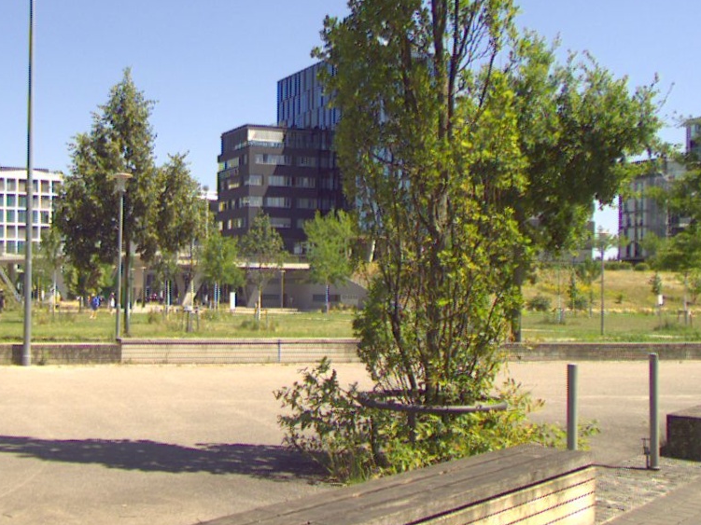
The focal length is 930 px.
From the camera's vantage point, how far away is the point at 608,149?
72.3ft

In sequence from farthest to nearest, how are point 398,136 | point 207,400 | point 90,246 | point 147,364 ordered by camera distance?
1. point 90,246
2. point 147,364
3. point 207,400
4. point 398,136

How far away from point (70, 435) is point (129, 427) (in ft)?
2.96

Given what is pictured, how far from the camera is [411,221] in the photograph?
26.6 ft

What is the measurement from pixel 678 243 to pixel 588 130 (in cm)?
3430

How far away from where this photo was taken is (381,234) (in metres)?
7.78

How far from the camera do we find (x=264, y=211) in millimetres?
47587

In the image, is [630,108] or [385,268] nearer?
[385,268]

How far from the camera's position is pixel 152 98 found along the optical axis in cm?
2783

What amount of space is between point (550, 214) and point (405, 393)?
60.0 feet

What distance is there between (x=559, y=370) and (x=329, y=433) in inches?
411

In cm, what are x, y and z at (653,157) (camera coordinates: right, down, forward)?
(695, -239, 2441)

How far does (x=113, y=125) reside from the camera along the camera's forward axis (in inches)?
1073

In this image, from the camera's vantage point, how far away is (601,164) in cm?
2201

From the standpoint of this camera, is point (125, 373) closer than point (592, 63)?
Yes

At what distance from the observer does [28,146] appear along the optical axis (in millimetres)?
15108

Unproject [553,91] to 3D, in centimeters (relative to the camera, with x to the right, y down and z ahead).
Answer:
(459, -386, 2367)

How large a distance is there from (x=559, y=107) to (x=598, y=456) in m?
14.7

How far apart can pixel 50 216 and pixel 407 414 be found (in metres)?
21.1

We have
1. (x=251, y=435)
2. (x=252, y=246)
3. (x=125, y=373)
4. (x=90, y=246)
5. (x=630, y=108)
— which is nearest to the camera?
(x=251, y=435)

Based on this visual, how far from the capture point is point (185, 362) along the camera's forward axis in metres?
16.4

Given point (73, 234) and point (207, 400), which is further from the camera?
point (73, 234)

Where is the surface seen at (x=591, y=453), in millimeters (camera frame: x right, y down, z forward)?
(2104, 1678, 9104)
